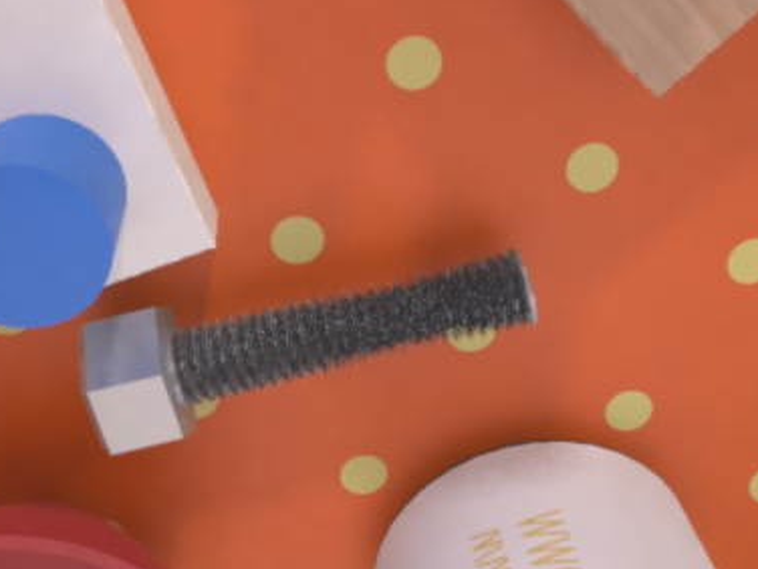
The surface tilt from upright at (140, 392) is 89 deg.
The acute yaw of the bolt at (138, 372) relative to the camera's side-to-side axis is 12 deg.
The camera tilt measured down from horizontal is 60 deg.
